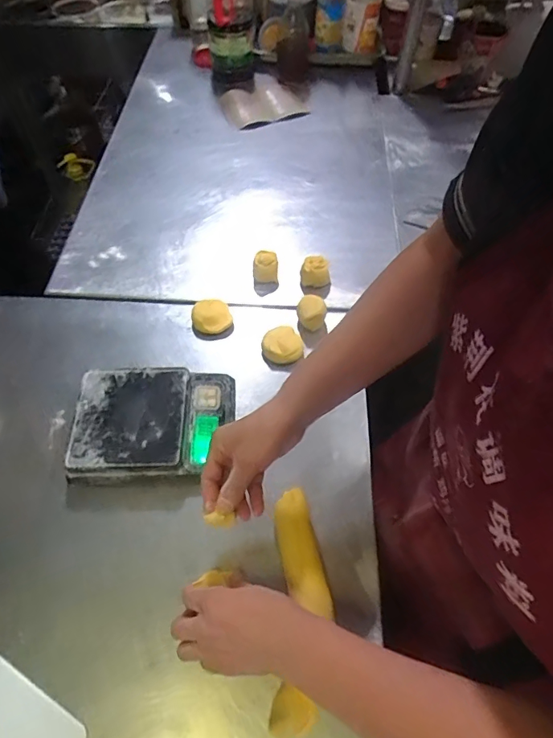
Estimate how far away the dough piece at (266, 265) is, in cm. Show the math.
Edges: (265, 250), (265, 284)
Actual size ~ 5.7 cm
Size in the image = 284 - 250 = 34 px
Focal length ~ 460 px
Depth = focal length * actual size / size in the image = 460 * 5.7 / 34 = 77.1 cm
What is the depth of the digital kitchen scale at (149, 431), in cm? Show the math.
Edges: (73, 419), (235, 419)
Actual size ~ 21.4 cm
Size in the image = 235 - 73 = 162 px
Depth = focal length * actual size / size in the image = 460 * 21.4 / 162 = 60.8 cm
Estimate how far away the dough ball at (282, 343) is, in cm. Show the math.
Edges: (261, 345), (304, 345)
Actual size ~ 6.4 cm
Size in the image = 304 - 261 = 43 px
Depth = focal length * actual size / size in the image = 460 * 6.4 / 43 = 68.5 cm
